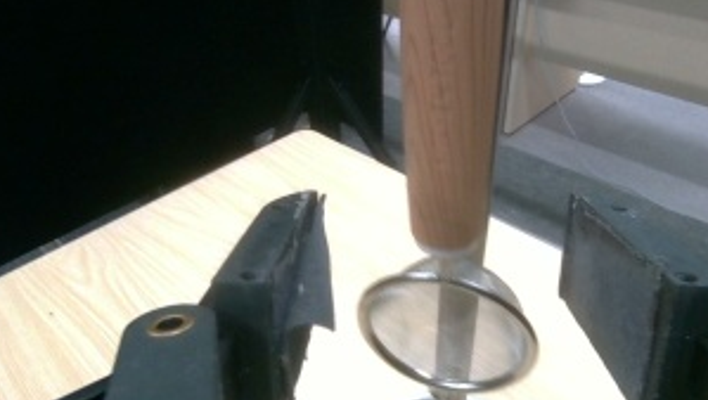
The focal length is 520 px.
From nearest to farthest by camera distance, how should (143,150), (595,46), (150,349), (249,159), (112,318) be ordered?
(150,349) → (112,318) → (249,159) → (143,150) → (595,46)

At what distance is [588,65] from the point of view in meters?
1.555

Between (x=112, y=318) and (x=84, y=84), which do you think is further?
(x=84, y=84)

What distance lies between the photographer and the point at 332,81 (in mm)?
1552

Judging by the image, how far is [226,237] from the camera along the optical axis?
23.00 inches

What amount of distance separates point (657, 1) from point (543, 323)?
1253 millimetres

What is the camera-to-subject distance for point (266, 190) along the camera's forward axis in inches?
25.56

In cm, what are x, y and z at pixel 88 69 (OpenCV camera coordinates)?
(-51.4, -25.4, 103.9)

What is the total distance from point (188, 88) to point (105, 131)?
0.681 feet

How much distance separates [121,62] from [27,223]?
38.4 cm

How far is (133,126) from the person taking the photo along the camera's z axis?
115.8cm

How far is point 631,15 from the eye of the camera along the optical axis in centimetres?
138.4

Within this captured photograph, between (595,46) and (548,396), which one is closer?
(548,396)

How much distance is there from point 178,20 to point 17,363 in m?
0.856

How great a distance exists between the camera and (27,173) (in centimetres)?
104.4

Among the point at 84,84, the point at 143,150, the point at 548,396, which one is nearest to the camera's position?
the point at 548,396

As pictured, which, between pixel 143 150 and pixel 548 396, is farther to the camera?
pixel 143 150

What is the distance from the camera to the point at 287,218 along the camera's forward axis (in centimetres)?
9.0

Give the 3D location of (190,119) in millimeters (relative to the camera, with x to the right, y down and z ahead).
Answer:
(-387, -193, 1261)

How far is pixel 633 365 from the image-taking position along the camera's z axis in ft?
0.250

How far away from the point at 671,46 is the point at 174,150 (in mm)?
1341

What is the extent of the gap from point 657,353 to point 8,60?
1.107 m

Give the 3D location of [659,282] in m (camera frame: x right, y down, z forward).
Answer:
(0.043, 0.012, 0.069)
